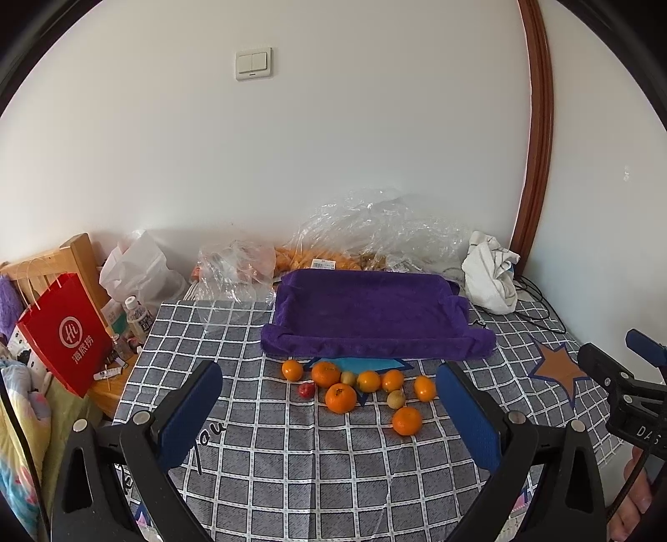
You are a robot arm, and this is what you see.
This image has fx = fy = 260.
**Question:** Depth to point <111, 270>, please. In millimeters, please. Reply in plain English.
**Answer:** The depth of point <111, 270> is 447 millimeters.

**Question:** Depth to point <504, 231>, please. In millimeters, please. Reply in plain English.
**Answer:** The depth of point <504, 231> is 672 millimeters.

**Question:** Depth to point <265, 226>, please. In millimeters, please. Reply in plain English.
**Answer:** The depth of point <265, 226> is 643 millimeters.

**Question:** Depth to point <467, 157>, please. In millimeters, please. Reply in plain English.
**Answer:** The depth of point <467, 157> is 553 millimeters.

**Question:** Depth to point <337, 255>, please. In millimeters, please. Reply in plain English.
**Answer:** The depth of point <337, 255> is 610 millimeters.

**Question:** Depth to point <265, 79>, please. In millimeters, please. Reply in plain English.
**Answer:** The depth of point <265, 79> is 434 millimeters.

